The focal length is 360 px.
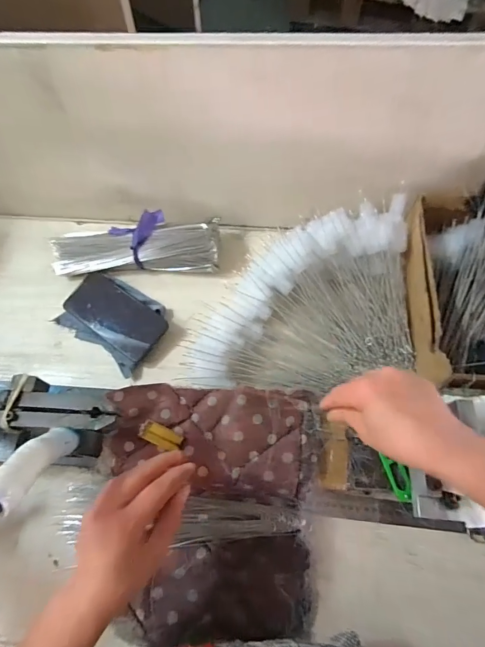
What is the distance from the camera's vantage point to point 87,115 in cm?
51.7

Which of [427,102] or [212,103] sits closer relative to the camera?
[427,102]

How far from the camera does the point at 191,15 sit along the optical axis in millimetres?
2068

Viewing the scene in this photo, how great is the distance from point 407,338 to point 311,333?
0.139 m

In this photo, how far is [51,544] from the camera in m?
0.433

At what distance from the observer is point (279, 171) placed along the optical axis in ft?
1.871

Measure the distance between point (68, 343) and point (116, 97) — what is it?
13.76 inches

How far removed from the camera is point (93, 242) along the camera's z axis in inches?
22.91

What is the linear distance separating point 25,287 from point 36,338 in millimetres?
103

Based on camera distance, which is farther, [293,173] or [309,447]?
[293,173]

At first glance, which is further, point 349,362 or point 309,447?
point 349,362

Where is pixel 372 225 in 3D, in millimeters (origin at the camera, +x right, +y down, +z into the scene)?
(191, -140, 546)

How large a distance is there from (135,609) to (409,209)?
2.120 feet

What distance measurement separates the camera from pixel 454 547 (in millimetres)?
424

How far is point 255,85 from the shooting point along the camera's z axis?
1.677ft

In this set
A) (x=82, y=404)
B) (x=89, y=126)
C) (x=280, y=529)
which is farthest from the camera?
(x=89, y=126)

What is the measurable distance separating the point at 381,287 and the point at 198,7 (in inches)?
89.80

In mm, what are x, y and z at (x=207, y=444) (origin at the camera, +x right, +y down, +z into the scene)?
(-42, 149, 430)

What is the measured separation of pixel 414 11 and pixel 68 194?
243.0 centimetres

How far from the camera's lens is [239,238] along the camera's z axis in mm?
632

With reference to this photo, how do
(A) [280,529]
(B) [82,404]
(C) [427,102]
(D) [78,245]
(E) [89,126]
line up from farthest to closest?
(D) [78,245] → (E) [89,126] → (C) [427,102] → (A) [280,529] → (B) [82,404]

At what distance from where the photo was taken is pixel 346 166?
550 millimetres

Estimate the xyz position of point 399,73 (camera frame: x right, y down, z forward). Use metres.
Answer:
(0.192, -0.304, 0.470)
